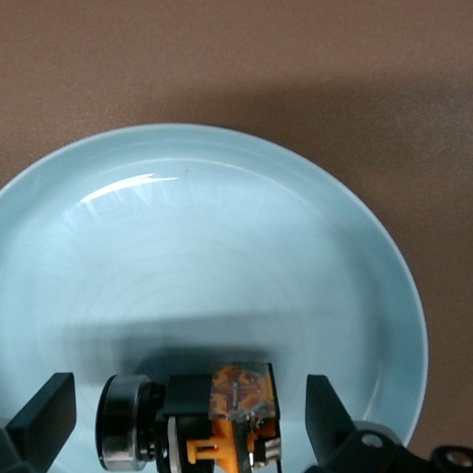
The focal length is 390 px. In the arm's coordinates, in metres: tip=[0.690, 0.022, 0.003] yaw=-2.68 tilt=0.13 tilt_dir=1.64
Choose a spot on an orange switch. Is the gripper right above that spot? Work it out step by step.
Orange switch: at (225, 424)
Spot straight below the gripper: (190, 395)
Offset right in the image ≈ 0.016 m
Offset up in the image ≈ 0.007 m, ignoring height (the point only appears below the landing spot because of the viewpoint)
Image right, in the arm's axes = (cos(yaw), sin(yaw)) = (cos(-2.68), sin(-2.68)) = (-0.895, -0.445)
Image up, in the arm's axes = (-sin(yaw), cos(yaw)) = (0.445, -0.895)
Move = offset right * image right + offset up * image up = 0.016 * (-0.895, -0.445) + 0.007 * (0.445, -0.895) = (-0.011, -0.013) m
New position = tip + move = (0.690, 0.022) + (-0.011, -0.013) = (0.679, 0.009) m
Length of the move = sqrt((-0.011)^2 + (-0.013)^2) = 0.017 m
Lined up (within 0.02 m)? 0.017 < 0.02, so yes
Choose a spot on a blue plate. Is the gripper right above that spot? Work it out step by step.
Blue plate: at (181, 223)
Spot straight below the gripper: (190, 395)
Offset right in the image ≈ 0.000 m
Offset up in the image ≈ 0.074 m
Image right, in the arm's axes = (cos(yaw), sin(yaw)) = (cos(-2.68), sin(-2.68)) = (-0.895, -0.445)
Image up, in the arm's axes = (-sin(yaw), cos(yaw)) = (0.445, -0.895)
Move = offset right * image right + offset up * image up = 0.000 * (-0.895, -0.445) + 0.074 * (0.445, -0.895) = (0.033, -0.066) m
New position = tip + move = (0.690, 0.022) + (0.033, -0.066) = (0.723, -0.044) m
Length of the move = sqrt(0.033^2 + (-0.066)^2) = 0.074 m
Lined up (within 0.02 m)? 0.074 >= 0.02, so no
